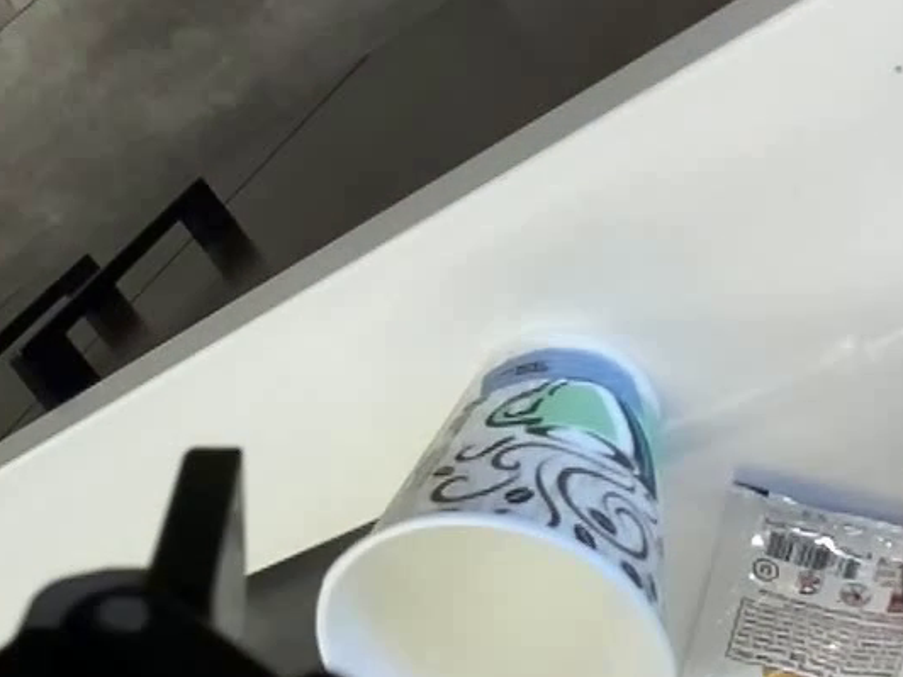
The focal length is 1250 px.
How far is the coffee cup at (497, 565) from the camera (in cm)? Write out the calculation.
Real size ≈ 8.0 cm
Edges: (328, 576), (661, 556)
Apparent size = sqrt((661 - 328)^2 + (576 - 556)^2) = 334 px
Depth = focal length * real size / apparent size = 1250 * 8.0 / 334 = 29.9 cm
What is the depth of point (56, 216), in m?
1.423
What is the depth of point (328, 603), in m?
0.304
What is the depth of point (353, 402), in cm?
41.1
